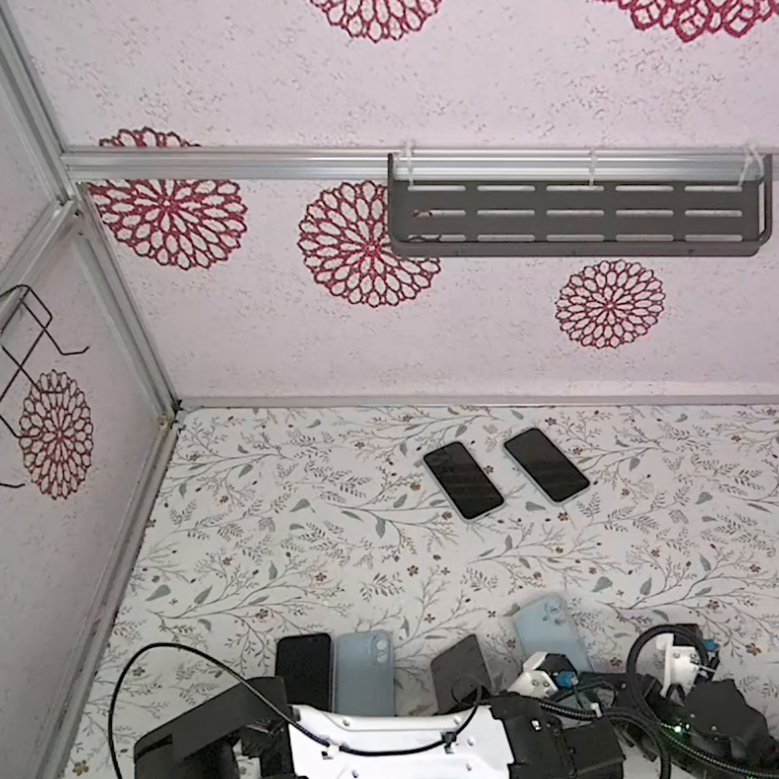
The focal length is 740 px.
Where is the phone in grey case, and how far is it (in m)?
(470, 489), 1.119 m
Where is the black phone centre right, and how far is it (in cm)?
(548, 466), 114.5 cm
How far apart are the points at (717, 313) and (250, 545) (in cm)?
79.4
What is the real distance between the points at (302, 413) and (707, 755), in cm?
83.1
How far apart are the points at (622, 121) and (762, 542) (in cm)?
60.5
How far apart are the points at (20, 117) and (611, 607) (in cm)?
94.8
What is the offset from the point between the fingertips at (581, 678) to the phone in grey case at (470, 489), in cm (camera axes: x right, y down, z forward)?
-13.4, -21.5, 26.0
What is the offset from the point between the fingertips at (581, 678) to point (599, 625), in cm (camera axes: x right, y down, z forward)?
4.0, -3.7, 12.1
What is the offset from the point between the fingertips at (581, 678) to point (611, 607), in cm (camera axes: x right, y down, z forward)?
5.8, -5.8, 13.7
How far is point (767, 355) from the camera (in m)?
1.227
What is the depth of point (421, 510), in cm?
110.1
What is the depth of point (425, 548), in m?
1.056
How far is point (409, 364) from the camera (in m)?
1.227
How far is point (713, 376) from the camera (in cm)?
125.9
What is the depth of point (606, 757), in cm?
64.1
